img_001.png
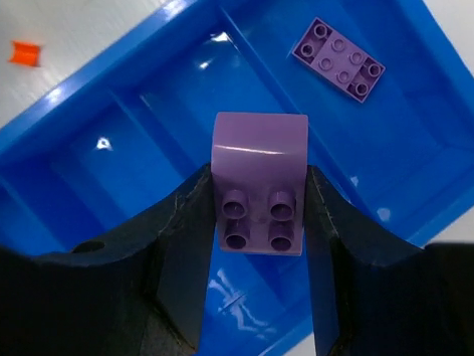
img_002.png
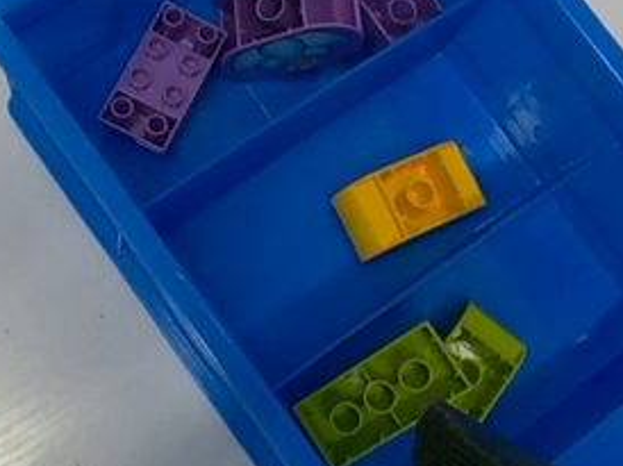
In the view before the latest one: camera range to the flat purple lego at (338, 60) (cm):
28.1
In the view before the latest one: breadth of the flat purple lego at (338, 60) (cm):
3.2
